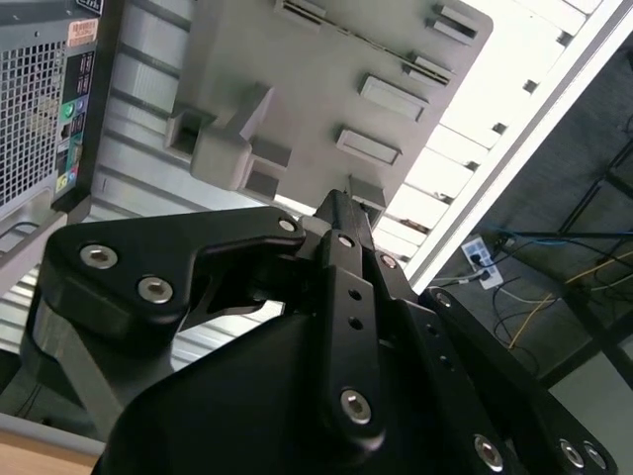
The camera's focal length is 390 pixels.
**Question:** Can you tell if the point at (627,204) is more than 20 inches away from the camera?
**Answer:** Yep.

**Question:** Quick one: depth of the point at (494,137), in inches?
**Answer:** 13.8 inches.

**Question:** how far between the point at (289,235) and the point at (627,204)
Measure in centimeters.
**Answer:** 151.6 centimeters.

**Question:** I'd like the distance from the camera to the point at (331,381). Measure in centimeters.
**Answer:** 6.6 centimeters.

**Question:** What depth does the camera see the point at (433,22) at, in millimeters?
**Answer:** 283 millimeters.

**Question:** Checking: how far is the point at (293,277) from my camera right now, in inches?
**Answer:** 4.4 inches.

